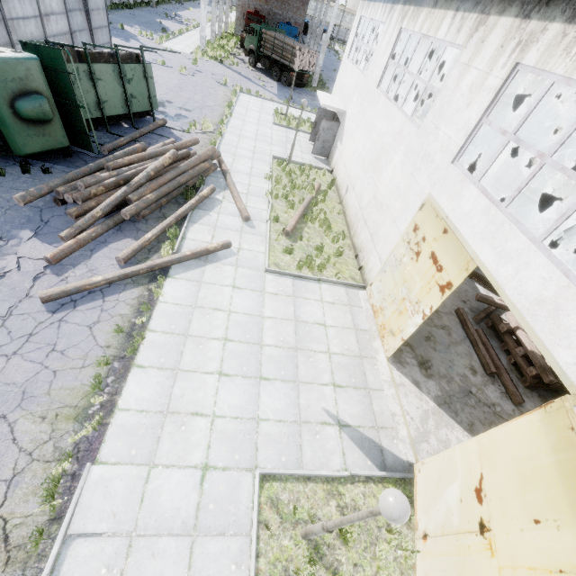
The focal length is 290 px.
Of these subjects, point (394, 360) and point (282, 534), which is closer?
point (282, 534)

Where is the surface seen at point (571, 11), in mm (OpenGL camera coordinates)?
(4841, 4718, -4910)

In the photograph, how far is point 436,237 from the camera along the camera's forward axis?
731cm

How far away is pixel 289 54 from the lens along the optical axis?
94.1 feet

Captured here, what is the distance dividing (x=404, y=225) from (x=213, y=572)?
9.16 metres

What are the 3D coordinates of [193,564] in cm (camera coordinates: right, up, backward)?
(-157, -457, -475)

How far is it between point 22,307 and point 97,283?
164cm

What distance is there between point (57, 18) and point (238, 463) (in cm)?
2442

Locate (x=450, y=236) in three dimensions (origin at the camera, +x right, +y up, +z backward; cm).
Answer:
(384, 122, -682)

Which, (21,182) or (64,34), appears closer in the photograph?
(21,182)

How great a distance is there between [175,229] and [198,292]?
2.77 m

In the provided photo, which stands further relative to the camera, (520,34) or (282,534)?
(520,34)

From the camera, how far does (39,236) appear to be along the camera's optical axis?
28.3 ft

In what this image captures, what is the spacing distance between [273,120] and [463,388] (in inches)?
829

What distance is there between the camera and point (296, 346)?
27.1 feet

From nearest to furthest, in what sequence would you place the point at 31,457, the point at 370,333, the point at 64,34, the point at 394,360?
the point at 31,457, the point at 394,360, the point at 370,333, the point at 64,34

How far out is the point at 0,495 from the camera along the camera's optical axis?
474cm

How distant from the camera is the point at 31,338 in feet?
21.5

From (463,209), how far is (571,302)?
123 inches

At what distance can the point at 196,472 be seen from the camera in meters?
5.63

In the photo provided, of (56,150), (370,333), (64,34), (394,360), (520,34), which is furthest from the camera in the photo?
(64,34)

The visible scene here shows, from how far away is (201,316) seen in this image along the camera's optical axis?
8125 millimetres

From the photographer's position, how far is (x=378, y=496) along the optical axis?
6.14 meters
